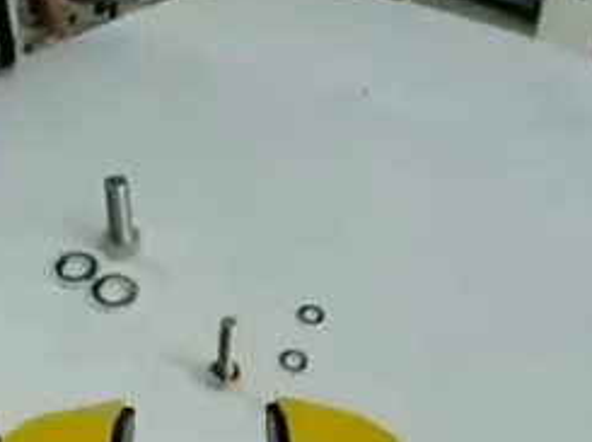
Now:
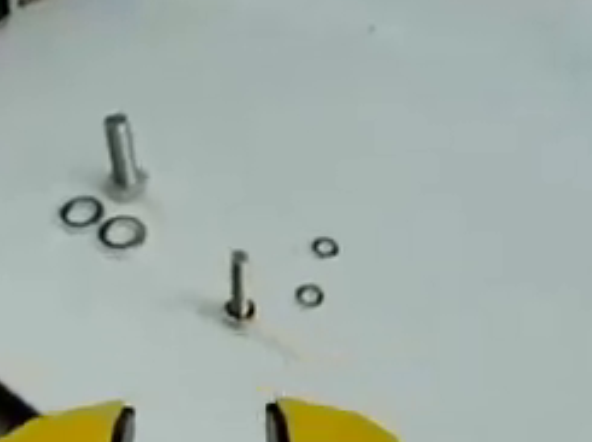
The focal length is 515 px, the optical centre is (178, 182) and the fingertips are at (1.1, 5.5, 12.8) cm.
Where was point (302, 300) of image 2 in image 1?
[286, 364]
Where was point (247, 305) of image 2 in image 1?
[233, 367]
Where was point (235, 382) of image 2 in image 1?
[219, 440]
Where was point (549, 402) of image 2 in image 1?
out of view
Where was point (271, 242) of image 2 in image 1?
[262, 307]
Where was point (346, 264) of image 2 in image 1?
[331, 329]
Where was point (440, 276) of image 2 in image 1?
[422, 342]
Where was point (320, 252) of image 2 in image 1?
[305, 318]
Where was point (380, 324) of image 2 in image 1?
[364, 385]
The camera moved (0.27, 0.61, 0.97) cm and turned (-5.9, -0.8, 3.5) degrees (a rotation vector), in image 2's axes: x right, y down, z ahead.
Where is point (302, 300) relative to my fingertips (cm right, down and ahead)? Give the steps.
Match in image 1: (286, 364)
Lens distortion: too large to triangulate
Estimated depth ≈ 31.8 cm
Right of the camera ≈ 8.0 cm
Down from the camera ≈ 7.6 cm
From the fingertips = (right, down, depth) − fingertips = (8.0, 7.6, 31.8) − (1.1, 5.5, 12.8) = (6.9, 2.1, 19.0) cm
If I closed now, would that point be between the fingertips? no
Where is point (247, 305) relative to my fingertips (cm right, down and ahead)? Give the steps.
Match in image 1: (233, 367)
Lens distortion: small
Corrected for the turn = (233, 367) rotated by (5.9, 0.8, -3.5) degrees = (248, 306)
Parallax in x = 248 − 247 = 1 px, too small to triangulate
Estimated depth ≈ 30.4 cm
Right of the camera ≈ 4.2 cm
Down from the camera ≈ 7.5 cm
From the fingertips = (right, down, depth) − fingertips = (4.2, 7.5, 30.4) − (1.1, 5.5, 12.8) = (3.1, 2.0, 17.6) cm
If I closed now, would that point be between the fingertips? no
